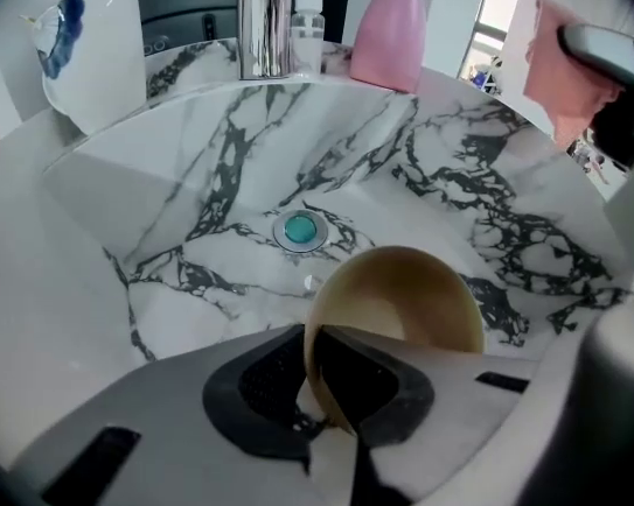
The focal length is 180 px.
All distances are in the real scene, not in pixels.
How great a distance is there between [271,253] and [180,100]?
146 millimetres

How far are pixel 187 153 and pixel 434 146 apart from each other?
0.278 metres

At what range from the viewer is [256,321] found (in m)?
0.136

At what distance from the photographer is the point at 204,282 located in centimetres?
14.6

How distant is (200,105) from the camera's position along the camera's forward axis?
80mm

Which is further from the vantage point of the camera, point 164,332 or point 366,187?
point 366,187

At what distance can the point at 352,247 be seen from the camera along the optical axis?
186mm

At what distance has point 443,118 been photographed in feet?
0.517

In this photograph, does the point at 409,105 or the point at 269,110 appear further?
the point at 409,105

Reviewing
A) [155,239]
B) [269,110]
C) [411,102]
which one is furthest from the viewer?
[411,102]

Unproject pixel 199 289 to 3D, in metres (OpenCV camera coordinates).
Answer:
(-0.106, 0.035, 0.141)

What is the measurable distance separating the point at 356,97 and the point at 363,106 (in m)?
0.016

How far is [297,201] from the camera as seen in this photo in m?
0.209

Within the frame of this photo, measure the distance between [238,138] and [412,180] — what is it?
248 millimetres

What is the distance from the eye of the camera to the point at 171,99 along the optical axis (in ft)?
0.238

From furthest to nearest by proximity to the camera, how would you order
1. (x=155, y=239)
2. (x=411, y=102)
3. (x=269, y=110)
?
(x=411, y=102) > (x=155, y=239) > (x=269, y=110)

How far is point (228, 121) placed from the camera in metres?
0.100

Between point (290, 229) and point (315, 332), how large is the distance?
0.118m

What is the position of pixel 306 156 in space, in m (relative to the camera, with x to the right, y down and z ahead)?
(-0.010, -0.098, 0.164)

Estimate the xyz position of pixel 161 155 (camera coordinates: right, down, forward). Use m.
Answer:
(-0.111, -0.068, 0.090)

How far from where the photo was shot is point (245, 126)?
0.358ft

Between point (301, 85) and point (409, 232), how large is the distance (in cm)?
19.4

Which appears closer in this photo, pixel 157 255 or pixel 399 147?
pixel 157 255
